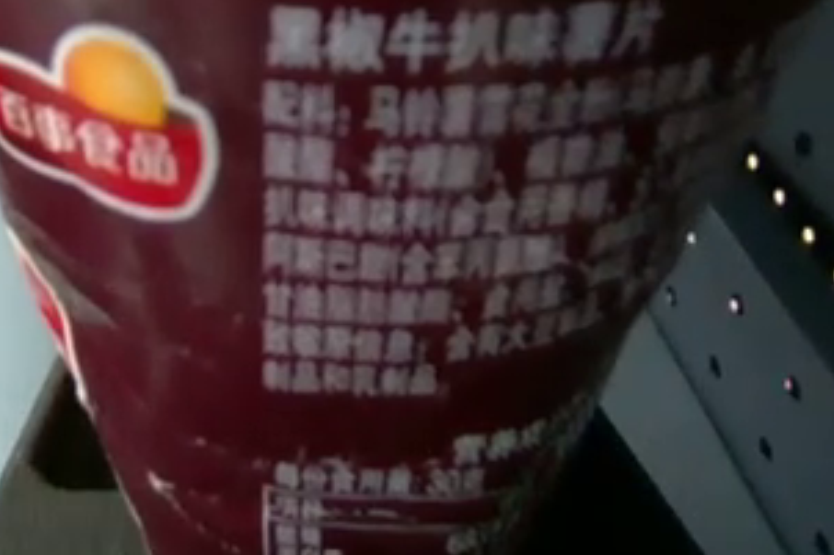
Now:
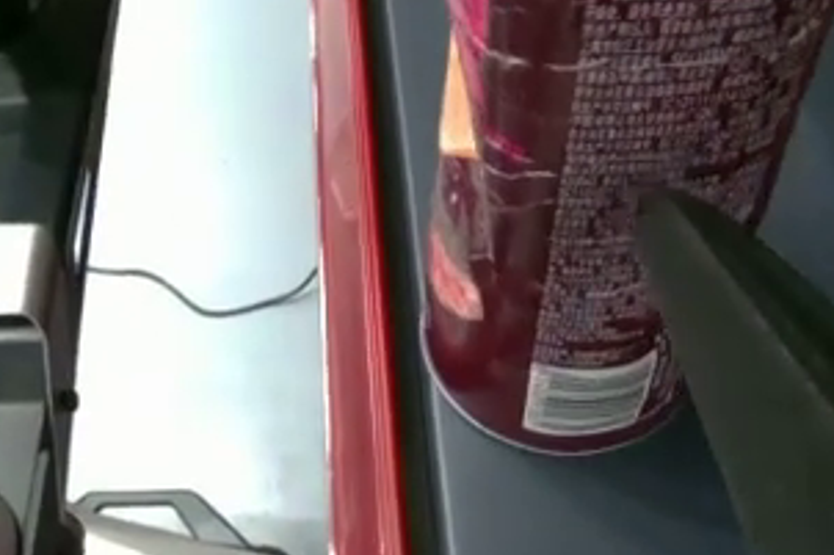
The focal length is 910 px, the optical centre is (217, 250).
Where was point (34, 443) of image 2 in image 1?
out of view
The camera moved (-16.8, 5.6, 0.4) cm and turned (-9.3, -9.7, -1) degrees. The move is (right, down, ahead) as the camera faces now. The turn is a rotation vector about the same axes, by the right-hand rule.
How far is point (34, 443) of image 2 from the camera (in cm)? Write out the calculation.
Same point in image 1: out of view, so can't triangulate
Depth by eye: about 39.7 cm
